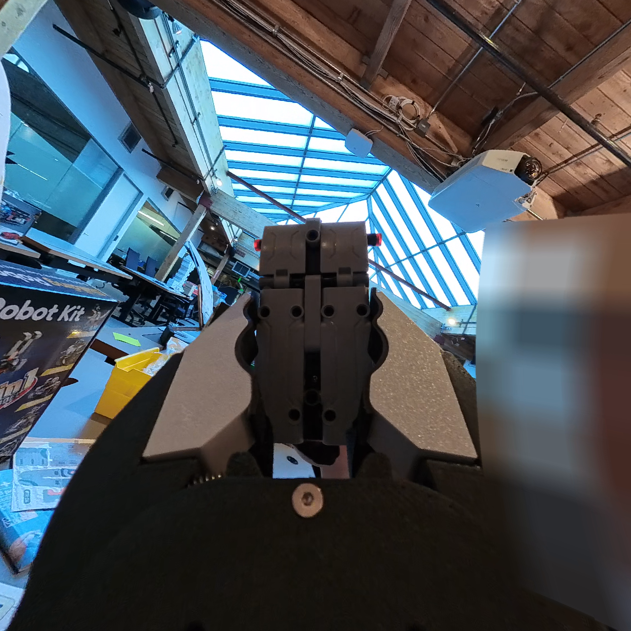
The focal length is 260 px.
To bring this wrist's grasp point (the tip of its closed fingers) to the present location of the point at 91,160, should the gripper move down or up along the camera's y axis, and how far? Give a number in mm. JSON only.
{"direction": "up", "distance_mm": 2780}

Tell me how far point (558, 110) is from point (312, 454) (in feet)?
9.01

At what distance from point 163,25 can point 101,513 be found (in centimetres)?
483.4

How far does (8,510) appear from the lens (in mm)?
263

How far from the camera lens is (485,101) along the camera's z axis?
2220mm

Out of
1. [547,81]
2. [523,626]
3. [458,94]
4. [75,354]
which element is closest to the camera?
[523,626]

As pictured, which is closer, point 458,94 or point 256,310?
point 256,310

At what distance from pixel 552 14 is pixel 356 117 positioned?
130.2cm

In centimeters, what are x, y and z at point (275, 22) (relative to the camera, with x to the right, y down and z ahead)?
(-32.8, -239.0, 215.9)

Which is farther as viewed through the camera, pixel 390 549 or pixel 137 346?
pixel 137 346

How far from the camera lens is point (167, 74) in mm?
3481

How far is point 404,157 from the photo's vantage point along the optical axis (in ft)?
7.96

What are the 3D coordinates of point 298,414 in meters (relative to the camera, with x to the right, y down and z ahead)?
(-0.008, 0.048, 0.128)

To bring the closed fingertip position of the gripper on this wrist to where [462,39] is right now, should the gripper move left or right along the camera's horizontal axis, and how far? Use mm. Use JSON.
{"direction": "right", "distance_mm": 1070}

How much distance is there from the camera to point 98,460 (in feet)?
0.20

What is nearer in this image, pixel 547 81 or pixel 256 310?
pixel 256 310

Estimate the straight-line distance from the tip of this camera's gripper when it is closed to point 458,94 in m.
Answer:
3.09

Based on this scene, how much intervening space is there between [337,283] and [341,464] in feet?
0.53

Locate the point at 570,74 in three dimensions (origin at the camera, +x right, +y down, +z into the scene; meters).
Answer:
(1.713, -1.623, 1.780)

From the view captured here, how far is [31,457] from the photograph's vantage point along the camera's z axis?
0.33 m

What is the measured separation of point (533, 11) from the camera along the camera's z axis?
165.0 cm

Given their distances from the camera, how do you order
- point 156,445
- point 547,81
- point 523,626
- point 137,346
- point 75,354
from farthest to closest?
point 547,81 → point 137,346 → point 75,354 → point 156,445 → point 523,626

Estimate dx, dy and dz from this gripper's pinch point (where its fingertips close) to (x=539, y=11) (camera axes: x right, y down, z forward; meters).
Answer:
(1.382, -1.866, 1.482)

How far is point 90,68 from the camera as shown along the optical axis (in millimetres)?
3911

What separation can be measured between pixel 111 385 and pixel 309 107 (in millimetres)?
2813

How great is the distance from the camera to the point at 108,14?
3.27 meters

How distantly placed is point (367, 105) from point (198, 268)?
2117 millimetres
